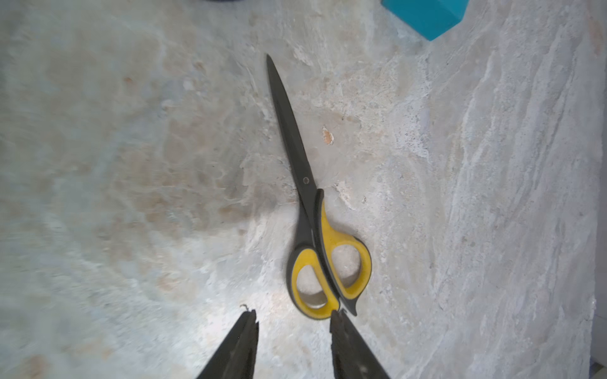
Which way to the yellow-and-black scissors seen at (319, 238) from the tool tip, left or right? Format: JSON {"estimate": "right"}
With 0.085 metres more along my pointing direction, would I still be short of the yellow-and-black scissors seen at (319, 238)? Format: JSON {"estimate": false}
